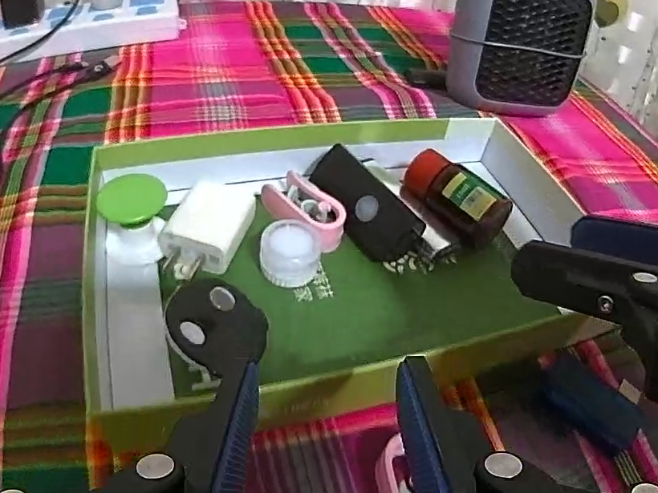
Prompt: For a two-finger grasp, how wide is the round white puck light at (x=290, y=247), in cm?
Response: 2.6 cm

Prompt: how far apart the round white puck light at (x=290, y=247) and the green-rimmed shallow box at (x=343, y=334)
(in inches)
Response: 1.7 in

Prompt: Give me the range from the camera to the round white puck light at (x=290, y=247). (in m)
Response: 0.215 m

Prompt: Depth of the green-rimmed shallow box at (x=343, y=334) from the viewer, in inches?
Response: 8.1 in

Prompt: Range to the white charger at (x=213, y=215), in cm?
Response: 22.0 cm

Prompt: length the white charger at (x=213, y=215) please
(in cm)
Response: 5.1 cm

